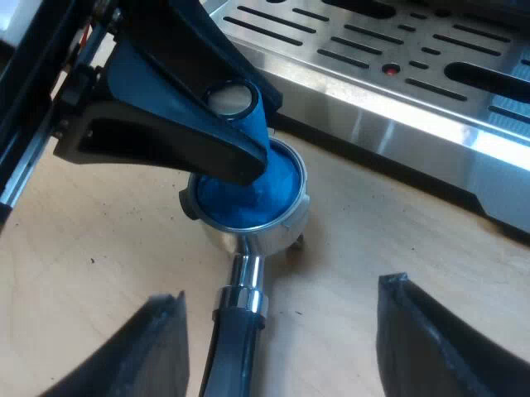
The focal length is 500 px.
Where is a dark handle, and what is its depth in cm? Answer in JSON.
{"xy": [227, 378], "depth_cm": 22.3}
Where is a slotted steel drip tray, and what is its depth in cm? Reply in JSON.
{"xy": [422, 84], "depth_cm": 29.3}
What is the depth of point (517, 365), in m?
0.08
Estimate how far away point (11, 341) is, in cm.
28.0
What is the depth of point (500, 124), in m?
0.27
